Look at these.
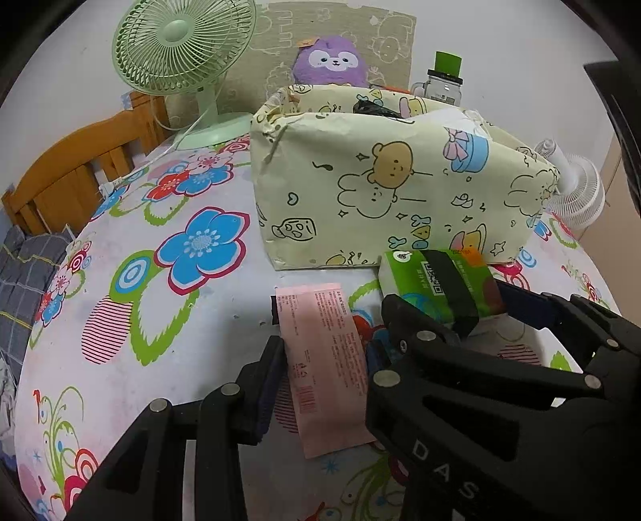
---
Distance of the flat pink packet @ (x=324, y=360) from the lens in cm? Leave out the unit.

11.4

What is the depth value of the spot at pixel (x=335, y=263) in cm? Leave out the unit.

15.2

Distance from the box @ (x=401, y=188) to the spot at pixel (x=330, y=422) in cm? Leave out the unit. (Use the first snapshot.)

11.3

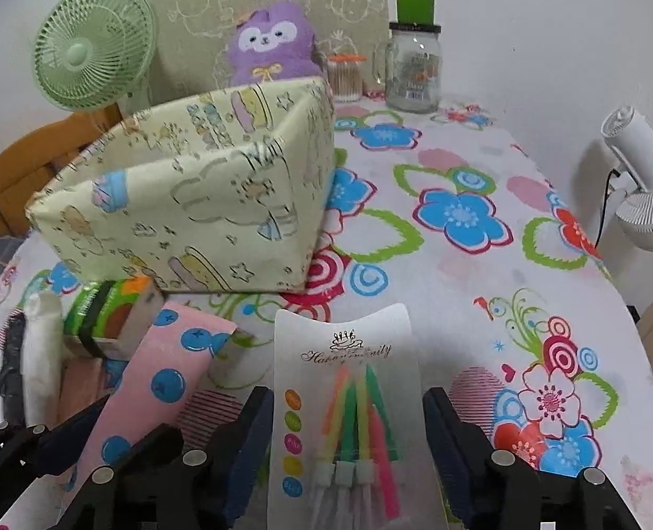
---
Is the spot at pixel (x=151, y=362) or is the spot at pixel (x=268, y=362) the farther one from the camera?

spot at pixel (x=268, y=362)

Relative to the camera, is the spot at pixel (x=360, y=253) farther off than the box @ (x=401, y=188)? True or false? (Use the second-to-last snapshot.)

true

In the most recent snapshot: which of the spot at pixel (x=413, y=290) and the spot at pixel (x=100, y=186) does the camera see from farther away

spot at pixel (x=413, y=290)

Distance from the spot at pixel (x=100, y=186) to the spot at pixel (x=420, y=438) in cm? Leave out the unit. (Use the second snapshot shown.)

19.7

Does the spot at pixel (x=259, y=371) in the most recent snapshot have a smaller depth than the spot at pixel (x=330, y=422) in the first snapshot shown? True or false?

false

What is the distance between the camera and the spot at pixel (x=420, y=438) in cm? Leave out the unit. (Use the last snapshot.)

10.4

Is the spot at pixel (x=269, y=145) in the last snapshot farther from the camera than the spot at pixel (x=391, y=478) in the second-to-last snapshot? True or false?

true

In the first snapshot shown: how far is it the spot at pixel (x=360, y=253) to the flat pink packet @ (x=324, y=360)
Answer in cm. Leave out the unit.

6.6

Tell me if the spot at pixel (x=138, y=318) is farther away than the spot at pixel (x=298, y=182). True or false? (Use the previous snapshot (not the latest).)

true

